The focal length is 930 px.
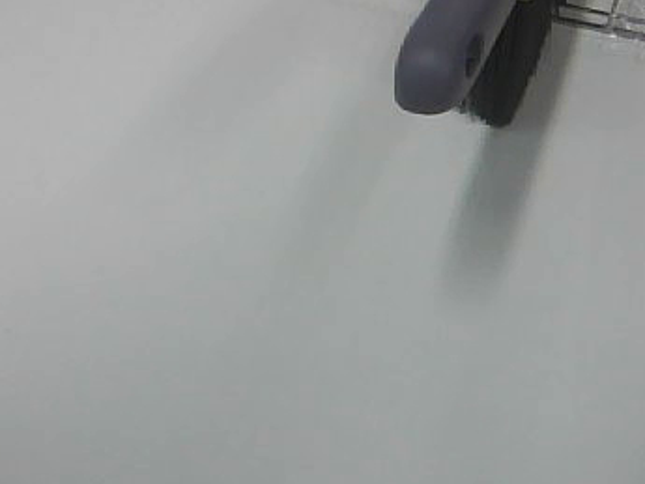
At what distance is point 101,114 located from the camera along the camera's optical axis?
493 mm

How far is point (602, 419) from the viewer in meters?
0.392

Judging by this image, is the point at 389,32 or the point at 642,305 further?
the point at 389,32

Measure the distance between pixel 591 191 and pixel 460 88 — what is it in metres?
0.161

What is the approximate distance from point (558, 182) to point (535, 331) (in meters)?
0.097

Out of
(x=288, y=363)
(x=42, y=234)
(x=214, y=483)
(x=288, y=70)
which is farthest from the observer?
(x=288, y=70)

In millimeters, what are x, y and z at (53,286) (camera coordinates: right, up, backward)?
(-121, -20, -420)

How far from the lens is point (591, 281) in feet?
1.441

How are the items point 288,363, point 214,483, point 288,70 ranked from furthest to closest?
point 288,70, point 288,363, point 214,483

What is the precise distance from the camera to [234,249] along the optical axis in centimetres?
44.0

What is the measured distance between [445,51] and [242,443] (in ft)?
0.567

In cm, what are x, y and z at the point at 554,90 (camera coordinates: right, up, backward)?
(13.0, 8.5, -52.6)

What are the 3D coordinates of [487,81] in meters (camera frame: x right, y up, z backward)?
(0.085, 0.083, -0.484)

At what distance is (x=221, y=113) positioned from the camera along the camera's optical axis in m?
0.499

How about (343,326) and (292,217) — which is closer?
(343,326)

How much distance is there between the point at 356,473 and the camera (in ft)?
1.215

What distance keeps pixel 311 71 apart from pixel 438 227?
12.8 cm

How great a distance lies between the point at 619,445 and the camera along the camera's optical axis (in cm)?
38.4

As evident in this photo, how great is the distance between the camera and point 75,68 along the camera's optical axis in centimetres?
51.5

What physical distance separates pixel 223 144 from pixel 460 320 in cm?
15.6

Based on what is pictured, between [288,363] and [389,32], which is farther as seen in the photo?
[389,32]

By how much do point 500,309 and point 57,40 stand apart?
289 mm

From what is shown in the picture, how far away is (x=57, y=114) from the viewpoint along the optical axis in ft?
1.611
